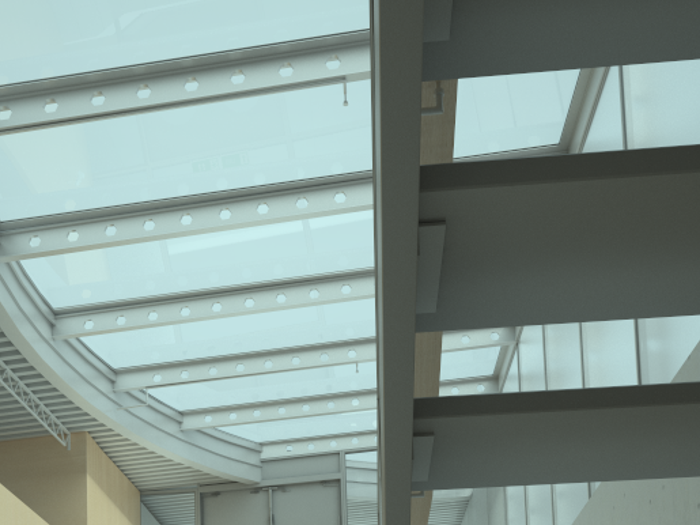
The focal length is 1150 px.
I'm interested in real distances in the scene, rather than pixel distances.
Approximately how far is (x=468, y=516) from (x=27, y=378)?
6.61 meters

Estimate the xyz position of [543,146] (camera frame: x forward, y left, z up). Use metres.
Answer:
(9.66, -1.43, 0.79)

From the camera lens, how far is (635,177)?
174cm

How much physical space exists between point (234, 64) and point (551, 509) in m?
4.70

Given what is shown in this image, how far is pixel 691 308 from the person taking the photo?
214 cm

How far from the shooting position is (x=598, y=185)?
1749 millimetres

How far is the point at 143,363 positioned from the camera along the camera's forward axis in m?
12.7

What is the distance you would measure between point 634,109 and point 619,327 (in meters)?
1.24

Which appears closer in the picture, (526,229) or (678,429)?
(526,229)

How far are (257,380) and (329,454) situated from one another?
8.80ft

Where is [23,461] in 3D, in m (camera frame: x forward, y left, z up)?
(12.85, 3.63, -2.07)

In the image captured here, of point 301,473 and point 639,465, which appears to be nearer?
point 639,465

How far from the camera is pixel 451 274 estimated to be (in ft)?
6.45

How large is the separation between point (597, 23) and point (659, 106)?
5.45 meters

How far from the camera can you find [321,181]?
9.65 m

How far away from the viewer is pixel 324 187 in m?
9.68

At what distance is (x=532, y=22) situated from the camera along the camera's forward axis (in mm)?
1704

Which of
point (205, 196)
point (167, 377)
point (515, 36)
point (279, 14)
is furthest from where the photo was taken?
point (167, 377)

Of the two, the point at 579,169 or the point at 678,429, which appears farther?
the point at 678,429

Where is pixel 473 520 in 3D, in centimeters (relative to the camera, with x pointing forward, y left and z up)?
(1539, -168, -326)

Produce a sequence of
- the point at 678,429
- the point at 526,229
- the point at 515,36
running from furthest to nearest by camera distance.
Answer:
1. the point at 678,429
2. the point at 526,229
3. the point at 515,36

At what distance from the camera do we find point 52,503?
12623mm

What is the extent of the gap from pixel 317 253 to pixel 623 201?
903 cm
